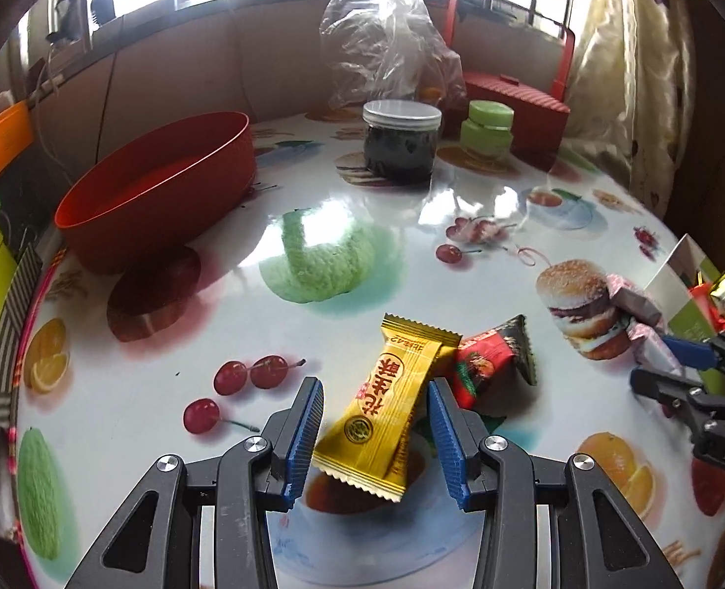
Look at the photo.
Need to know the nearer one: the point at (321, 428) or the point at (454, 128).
point at (321, 428)
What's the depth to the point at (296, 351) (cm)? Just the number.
14.9
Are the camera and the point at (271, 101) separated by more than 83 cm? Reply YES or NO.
NO
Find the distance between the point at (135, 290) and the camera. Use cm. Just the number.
17.4
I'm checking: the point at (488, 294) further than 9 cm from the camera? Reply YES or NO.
YES
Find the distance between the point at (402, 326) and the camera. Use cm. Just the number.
14.1
